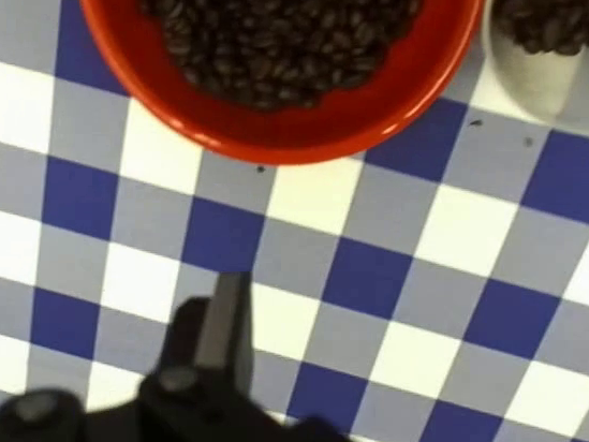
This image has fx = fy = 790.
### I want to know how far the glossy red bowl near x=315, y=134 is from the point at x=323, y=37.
42 mm

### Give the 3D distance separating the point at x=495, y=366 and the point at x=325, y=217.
130 mm

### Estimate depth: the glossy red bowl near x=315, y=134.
342 mm

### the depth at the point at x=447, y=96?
368 mm

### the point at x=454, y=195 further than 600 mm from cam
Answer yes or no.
no

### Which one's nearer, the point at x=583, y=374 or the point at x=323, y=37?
the point at x=323, y=37

